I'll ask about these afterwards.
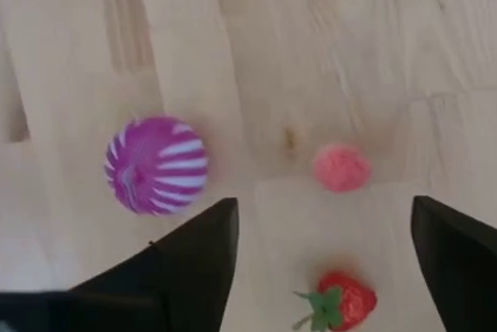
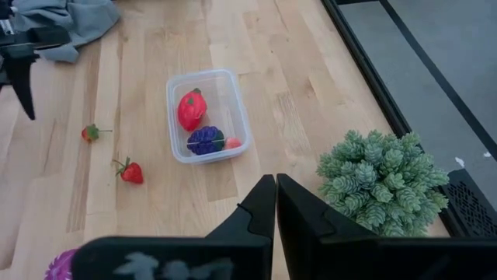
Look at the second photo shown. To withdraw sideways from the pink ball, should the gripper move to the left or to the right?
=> right
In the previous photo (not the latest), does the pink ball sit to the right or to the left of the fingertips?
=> right
